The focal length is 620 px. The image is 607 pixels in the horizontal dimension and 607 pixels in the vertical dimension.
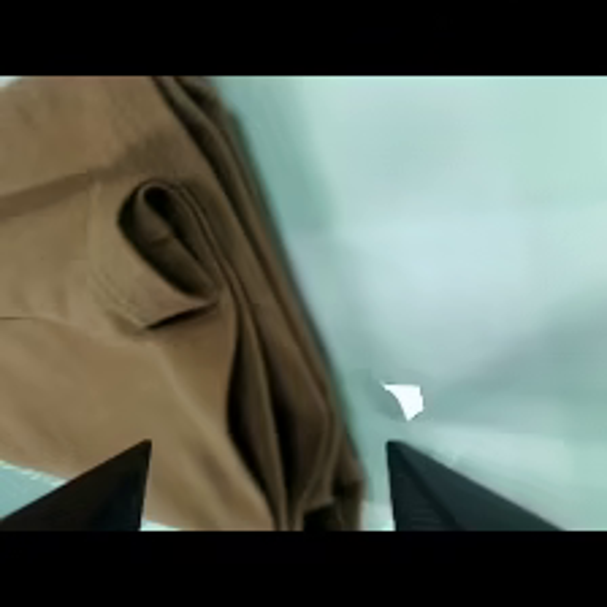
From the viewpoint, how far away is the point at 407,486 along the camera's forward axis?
17.5 cm

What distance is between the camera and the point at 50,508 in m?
0.141

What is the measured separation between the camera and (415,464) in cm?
17.3

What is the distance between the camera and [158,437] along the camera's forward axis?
247mm

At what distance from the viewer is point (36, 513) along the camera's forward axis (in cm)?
13.9

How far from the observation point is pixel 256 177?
175 mm

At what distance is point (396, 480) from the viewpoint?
7.26 inches

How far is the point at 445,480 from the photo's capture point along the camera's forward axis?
160mm

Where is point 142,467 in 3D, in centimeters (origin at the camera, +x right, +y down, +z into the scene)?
(-3.5, 3.8, 18.1)

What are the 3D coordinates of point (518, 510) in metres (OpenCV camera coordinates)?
(0.059, 0.040, 0.143)

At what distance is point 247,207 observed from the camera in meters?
0.177

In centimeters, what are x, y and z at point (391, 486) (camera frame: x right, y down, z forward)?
(3.9, 4.6, 19.0)
